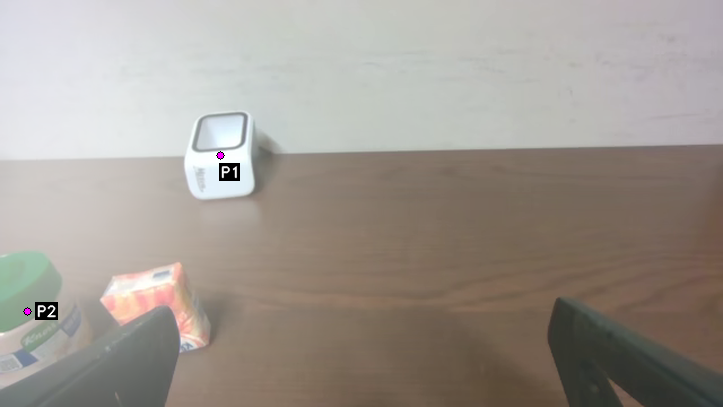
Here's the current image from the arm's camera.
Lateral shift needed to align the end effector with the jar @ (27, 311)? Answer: 22.8 cm left
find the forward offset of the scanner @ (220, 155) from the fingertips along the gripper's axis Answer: approx. 37.4 cm
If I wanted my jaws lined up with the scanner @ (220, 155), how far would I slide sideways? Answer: 17.7 cm left
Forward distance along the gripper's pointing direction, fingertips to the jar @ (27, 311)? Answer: approx. 12.2 cm
